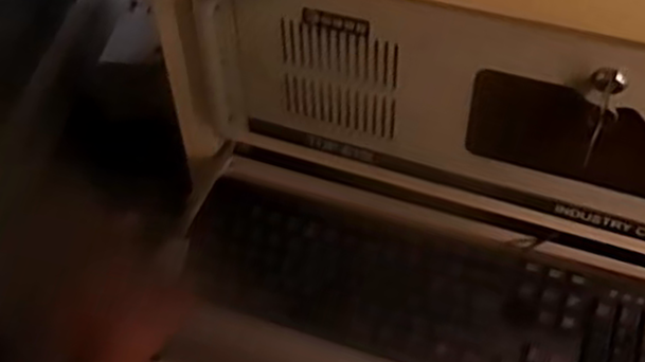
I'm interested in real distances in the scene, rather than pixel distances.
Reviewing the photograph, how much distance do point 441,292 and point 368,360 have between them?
0.087 metres

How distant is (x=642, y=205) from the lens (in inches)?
24.85

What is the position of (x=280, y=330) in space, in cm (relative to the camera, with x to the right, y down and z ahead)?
(-3.7, 13.0, 68.0)

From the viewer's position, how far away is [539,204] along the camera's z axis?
26.50 inches

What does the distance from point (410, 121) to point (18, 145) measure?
3.631 ft

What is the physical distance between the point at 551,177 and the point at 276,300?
25.5 centimetres

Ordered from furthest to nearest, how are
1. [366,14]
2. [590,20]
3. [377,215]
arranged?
[377,215] > [366,14] > [590,20]

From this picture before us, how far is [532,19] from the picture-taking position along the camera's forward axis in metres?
0.550

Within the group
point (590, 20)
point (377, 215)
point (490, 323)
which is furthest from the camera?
point (377, 215)

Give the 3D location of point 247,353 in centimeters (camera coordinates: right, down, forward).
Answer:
(-6.5, 14.8, 67.6)

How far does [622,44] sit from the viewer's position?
538 millimetres

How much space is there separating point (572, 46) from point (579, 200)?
151 millimetres

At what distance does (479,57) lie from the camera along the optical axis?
585mm

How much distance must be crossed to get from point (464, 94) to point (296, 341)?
25.2 centimetres

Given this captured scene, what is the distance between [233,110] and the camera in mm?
726

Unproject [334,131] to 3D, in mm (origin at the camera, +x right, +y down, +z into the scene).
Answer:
(10, -44, 701)

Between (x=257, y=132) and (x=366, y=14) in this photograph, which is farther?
(x=257, y=132)

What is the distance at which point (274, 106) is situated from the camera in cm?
70.0

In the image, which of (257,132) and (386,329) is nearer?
(386,329)

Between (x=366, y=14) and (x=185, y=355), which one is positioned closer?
(x=366, y=14)

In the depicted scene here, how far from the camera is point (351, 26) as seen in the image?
61.1cm

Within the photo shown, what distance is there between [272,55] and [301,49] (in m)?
0.029

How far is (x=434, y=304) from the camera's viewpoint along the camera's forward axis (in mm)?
677
